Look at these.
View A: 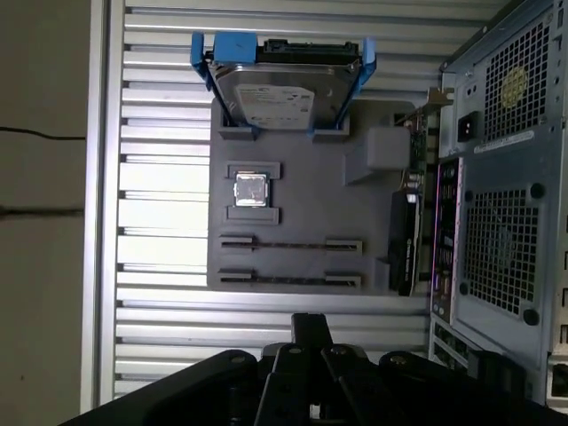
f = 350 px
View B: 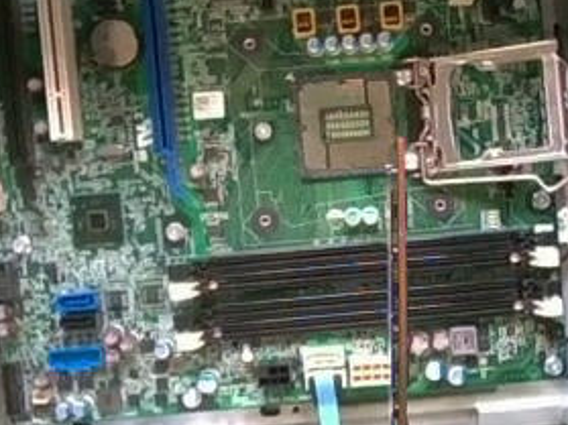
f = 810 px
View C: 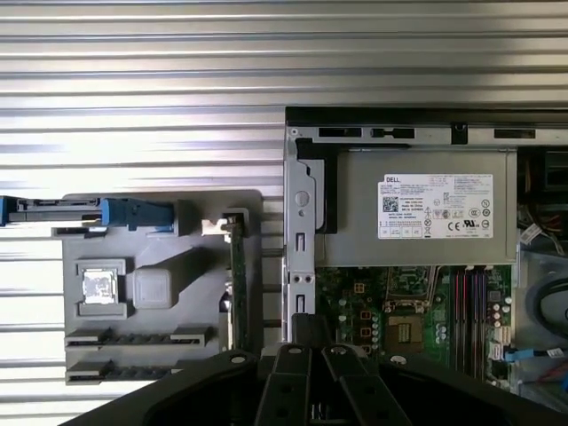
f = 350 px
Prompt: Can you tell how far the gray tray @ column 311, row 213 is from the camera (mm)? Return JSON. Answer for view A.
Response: {"result_mm": 370}

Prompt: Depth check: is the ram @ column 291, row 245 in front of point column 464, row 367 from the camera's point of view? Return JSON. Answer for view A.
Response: {"result": false}

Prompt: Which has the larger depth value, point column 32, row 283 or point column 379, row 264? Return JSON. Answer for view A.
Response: {"result": "point column 32, row 283"}

